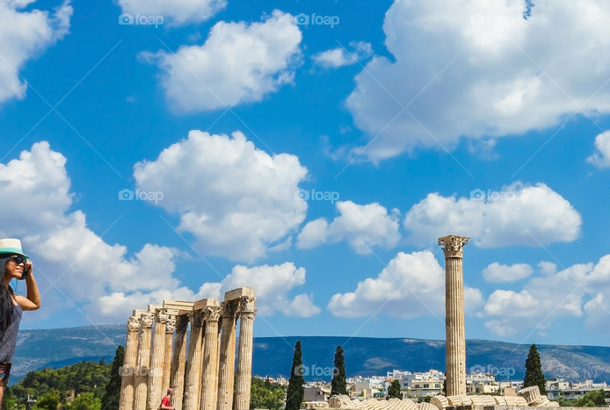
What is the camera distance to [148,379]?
5554cm

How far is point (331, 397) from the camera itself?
46.5 metres

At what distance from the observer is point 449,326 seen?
4548 cm

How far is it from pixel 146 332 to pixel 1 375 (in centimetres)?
5252

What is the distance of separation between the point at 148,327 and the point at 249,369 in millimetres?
15021

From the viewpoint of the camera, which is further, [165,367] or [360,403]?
[165,367]

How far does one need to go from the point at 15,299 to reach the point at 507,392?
50835mm

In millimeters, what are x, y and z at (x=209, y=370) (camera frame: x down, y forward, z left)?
(11808, 48096, 6776)

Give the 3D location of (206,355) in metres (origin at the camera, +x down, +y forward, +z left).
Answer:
(10.78, 48.52, 7.08)

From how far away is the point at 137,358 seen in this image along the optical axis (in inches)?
2223

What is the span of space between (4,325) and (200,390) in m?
46.0

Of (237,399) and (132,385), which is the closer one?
(237,399)

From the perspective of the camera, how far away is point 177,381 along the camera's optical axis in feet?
190

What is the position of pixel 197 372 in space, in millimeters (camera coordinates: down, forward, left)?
(12913, 52035, 8277)

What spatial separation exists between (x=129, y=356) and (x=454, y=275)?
1131 inches

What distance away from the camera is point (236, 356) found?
2044 inches

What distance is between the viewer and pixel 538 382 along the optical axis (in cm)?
7663

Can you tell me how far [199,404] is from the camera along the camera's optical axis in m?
49.6

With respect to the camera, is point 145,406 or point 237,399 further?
point 145,406

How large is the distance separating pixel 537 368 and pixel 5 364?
3088 inches

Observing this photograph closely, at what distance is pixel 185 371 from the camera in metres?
59.3
